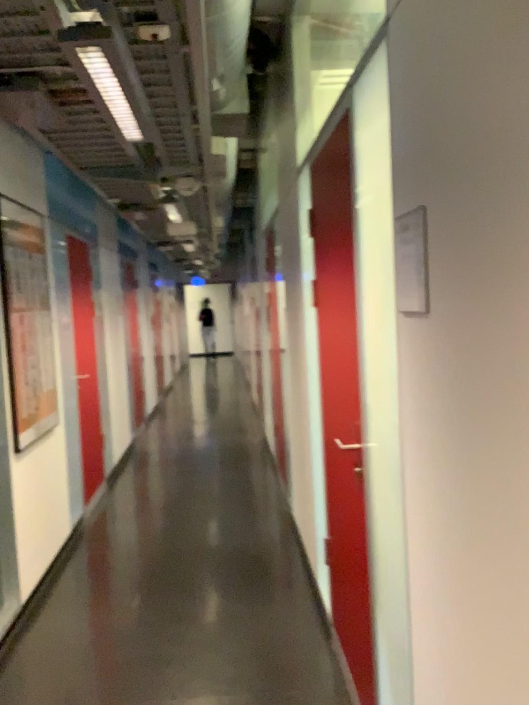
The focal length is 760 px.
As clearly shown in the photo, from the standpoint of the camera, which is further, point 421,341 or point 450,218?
point 421,341

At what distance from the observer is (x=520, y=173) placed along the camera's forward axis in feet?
3.35

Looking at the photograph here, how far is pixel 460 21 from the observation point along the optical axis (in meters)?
1.25

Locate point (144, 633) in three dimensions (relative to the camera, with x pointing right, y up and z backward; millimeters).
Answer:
(-571, -1334, -3587)

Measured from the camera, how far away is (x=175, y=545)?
4.81 metres

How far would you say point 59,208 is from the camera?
479cm

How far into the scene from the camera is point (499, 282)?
3.65 feet

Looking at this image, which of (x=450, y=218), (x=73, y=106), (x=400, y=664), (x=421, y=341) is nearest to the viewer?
(x=450, y=218)

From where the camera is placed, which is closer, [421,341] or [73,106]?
[421,341]

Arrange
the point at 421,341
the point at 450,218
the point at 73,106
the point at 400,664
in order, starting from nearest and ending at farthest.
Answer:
the point at 450,218, the point at 421,341, the point at 400,664, the point at 73,106

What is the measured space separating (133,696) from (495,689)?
2.15m

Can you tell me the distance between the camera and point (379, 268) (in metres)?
1.87

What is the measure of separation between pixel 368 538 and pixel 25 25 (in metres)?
1.68

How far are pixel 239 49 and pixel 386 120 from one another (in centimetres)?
131

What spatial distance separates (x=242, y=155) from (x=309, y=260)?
1.41m

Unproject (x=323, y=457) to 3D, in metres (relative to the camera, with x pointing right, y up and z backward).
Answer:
(0.25, -0.44, -3.19)

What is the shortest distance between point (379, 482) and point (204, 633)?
74.8 inches

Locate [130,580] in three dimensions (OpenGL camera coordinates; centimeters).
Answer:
(-76, -129, -426)

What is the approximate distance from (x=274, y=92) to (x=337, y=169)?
151 centimetres

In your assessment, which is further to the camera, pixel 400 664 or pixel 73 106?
pixel 73 106

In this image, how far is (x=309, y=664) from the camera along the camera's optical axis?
3.18 m

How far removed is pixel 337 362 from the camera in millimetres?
3006

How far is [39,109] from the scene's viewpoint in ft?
9.67
